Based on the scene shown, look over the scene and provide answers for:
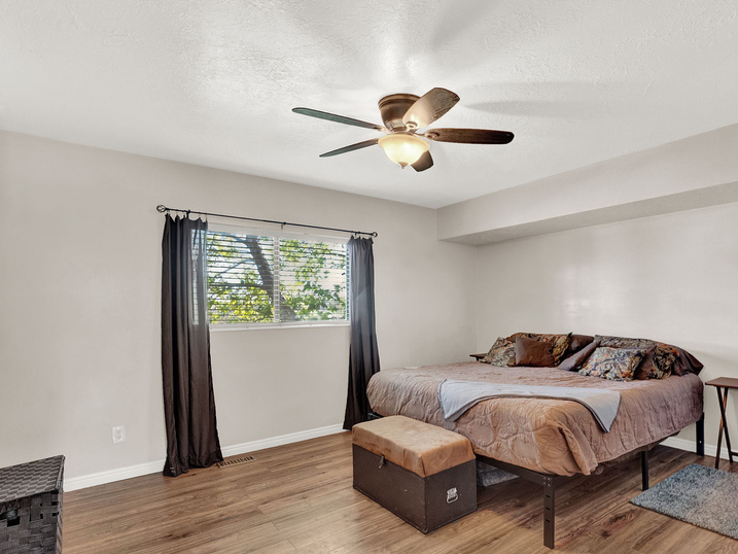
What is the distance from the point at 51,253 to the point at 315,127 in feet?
6.92

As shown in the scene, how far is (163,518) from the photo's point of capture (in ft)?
9.07

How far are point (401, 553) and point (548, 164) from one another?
314 cm

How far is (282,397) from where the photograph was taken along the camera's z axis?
13.6ft

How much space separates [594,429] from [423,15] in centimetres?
235

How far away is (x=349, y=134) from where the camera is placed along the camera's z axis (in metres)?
3.12

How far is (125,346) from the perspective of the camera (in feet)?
11.8

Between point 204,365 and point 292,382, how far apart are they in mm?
851

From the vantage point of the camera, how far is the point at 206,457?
11.9 feet

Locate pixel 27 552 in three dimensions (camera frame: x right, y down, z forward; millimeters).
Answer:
(-1247, 1033, 1710)

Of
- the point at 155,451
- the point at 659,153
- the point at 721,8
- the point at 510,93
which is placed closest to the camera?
the point at 721,8

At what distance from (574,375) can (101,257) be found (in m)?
4.01

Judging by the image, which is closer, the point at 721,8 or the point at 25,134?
the point at 721,8

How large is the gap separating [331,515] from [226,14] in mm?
2687

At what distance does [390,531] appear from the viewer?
234 cm

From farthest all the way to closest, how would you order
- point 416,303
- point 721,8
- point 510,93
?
point 416,303, point 510,93, point 721,8

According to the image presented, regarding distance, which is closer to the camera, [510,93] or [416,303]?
[510,93]

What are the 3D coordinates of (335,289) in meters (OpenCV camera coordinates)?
(-0.32, 0.15, 4.59)

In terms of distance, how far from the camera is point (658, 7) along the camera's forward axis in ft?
5.49

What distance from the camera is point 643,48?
6.35 ft

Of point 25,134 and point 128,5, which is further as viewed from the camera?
point 25,134

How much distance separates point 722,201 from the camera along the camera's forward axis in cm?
309

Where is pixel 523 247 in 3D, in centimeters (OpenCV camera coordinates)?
(193, -35, 500)
